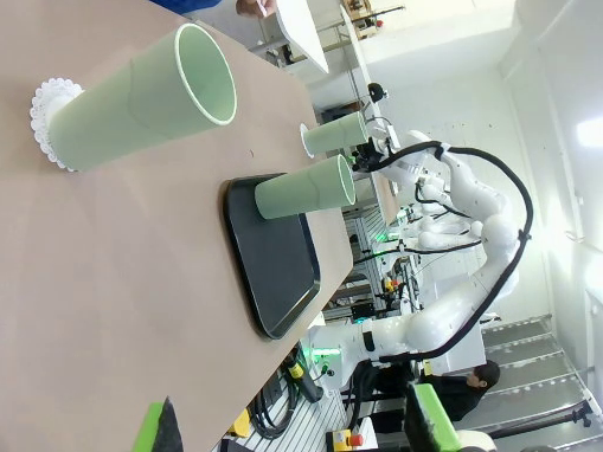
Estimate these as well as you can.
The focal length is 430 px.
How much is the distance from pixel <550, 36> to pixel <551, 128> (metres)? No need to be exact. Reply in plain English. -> Pixel <550, 36> and pixel <551, 128> sit about 1.00 metres from each other.
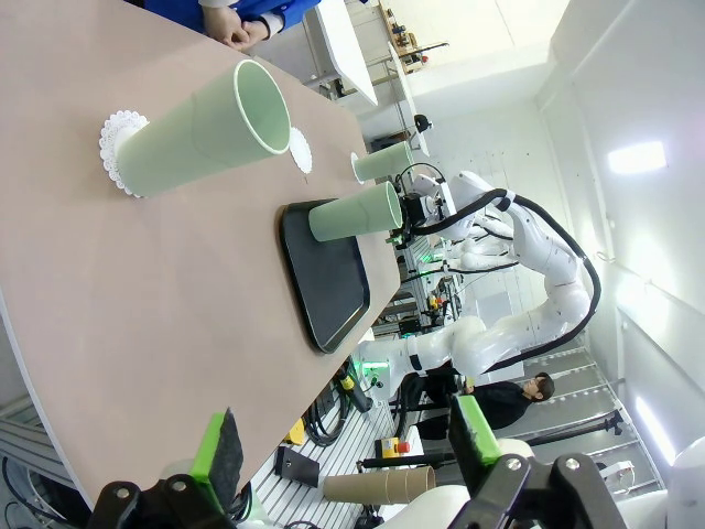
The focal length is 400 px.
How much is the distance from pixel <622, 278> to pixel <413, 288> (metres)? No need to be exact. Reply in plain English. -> Pixel <622, 278> and pixel <413, 288> sit about 2.45 metres from each other.
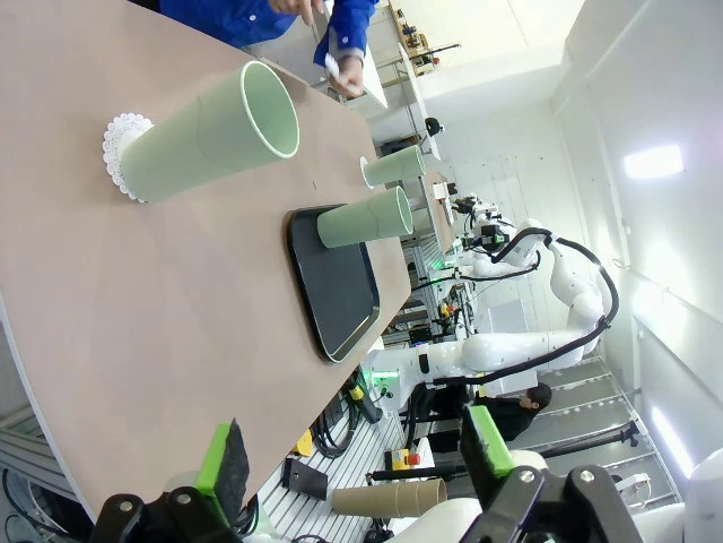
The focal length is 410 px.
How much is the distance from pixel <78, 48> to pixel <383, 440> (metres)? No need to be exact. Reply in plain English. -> Pixel <78, 48> and pixel <383, 440> sit about 1.22 metres from each other.
